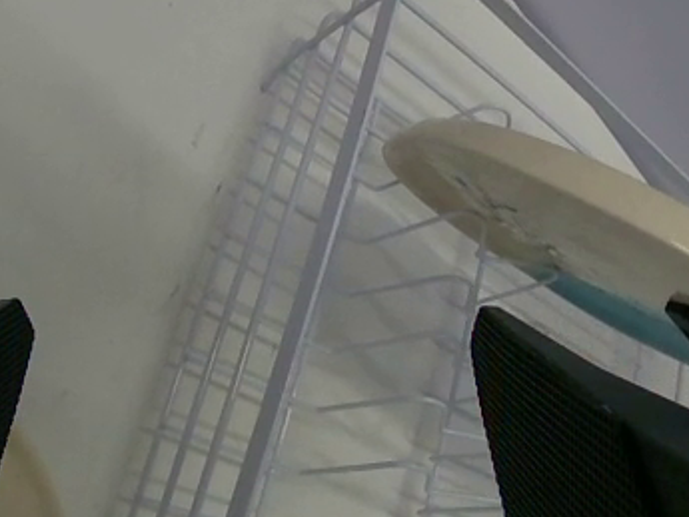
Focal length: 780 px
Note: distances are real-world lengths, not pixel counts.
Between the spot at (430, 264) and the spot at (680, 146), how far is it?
278 millimetres.
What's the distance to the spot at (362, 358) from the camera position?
434 millimetres.
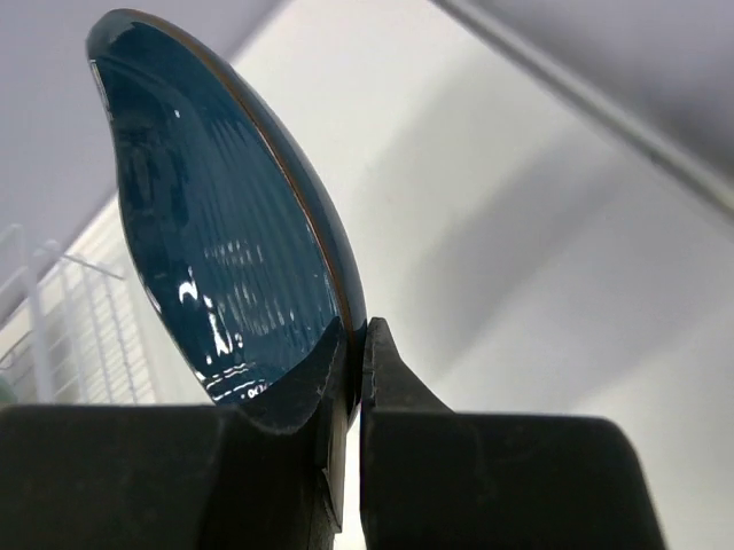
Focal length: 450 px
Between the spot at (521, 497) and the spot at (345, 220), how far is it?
376 millimetres.
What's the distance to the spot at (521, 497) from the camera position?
30 millimetres.
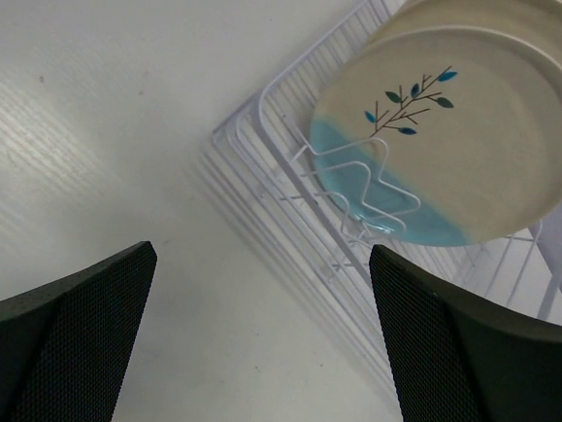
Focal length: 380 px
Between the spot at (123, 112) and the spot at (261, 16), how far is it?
161 millimetres.
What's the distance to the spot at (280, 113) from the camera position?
358 millimetres.
